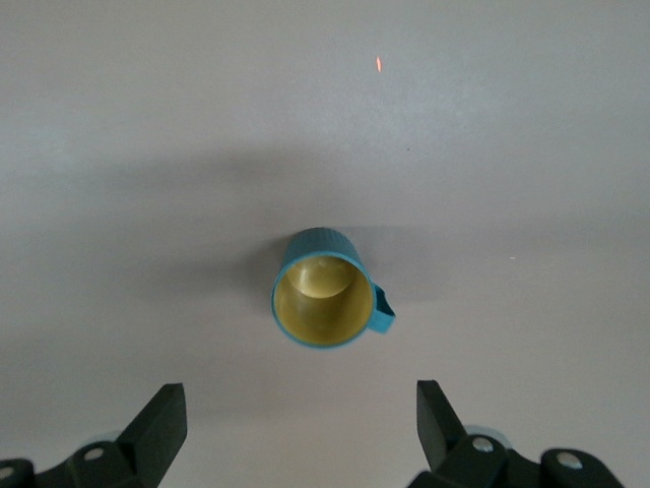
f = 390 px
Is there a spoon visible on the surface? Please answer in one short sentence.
No, there is no spoon visible on the surface.
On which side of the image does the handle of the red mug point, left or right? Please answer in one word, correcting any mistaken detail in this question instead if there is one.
Blue
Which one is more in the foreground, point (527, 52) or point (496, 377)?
point (527, 52)
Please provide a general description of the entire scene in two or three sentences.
A blue mug with a yellow interior sits on a plain, light grey surface, with its handle toward the right. Two black gripper fingers extend into view from the lower left and lower right corners. Soft shadows fall around the mug, and a small reddish speck is visible near the top of the image.
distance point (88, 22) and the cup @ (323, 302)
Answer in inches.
12.9
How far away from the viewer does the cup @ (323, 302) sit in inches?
15.8
